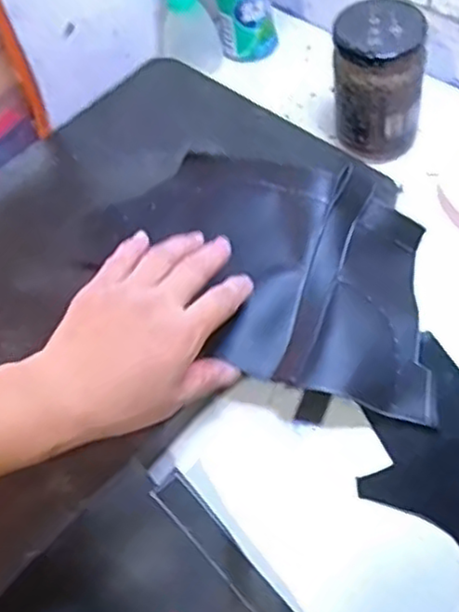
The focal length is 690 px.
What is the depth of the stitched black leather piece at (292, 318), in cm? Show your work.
Edges: (109, 208), (436, 423)
True span ≈ 26.2 cm
Span in the image = √((436 − 109)² + (423 − 208)²) = 391 px
Depth = focal length × true span ÷ span in the image = 690 × 26.2 ÷ 391 = 46.2 cm
